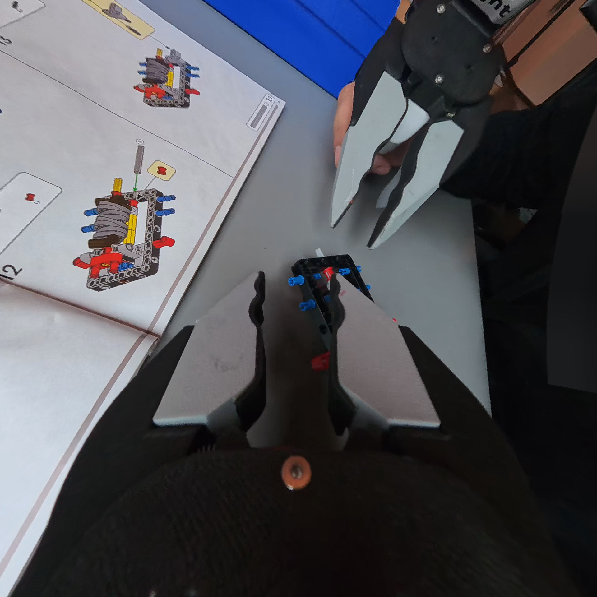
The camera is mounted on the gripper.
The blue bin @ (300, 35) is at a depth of 27.0cm.
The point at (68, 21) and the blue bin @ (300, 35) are 20.8cm apart.
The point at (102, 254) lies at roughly 13.5cm from the camera.
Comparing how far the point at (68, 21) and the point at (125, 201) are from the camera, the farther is the point at (68, 21).
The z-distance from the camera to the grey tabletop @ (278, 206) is 20.6cm.
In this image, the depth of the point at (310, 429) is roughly 15.2cm.
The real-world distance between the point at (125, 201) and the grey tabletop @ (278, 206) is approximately 10.5cm.
